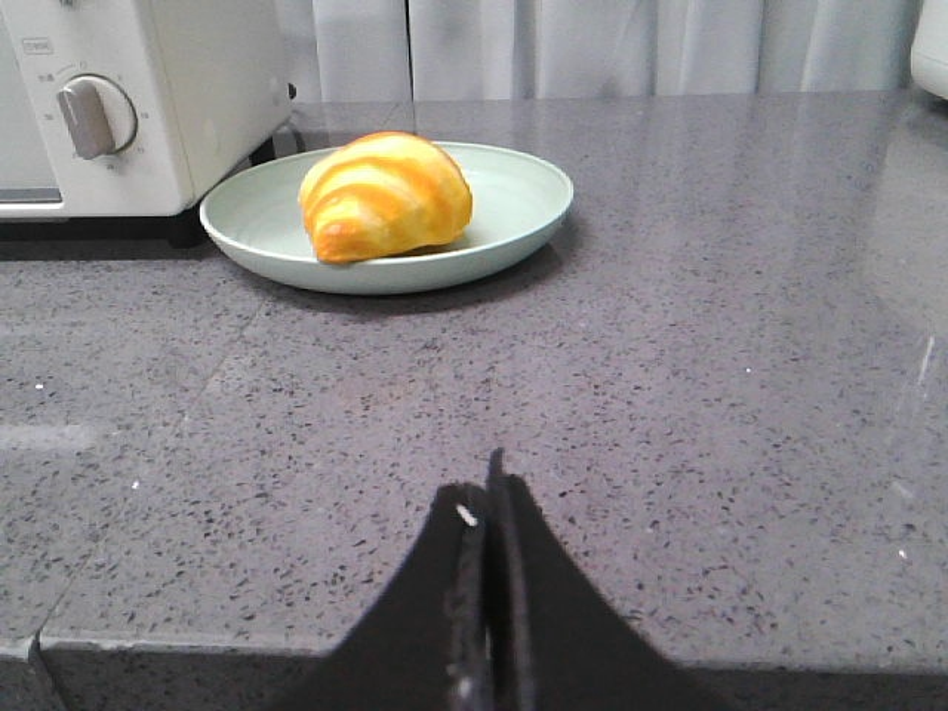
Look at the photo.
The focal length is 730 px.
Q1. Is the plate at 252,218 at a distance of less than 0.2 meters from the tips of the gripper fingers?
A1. nope

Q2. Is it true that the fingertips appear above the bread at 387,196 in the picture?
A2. nope

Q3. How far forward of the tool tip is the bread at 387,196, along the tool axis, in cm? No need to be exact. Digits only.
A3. 22

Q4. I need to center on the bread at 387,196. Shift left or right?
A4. left

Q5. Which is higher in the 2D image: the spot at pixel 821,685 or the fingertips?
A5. the fingertips

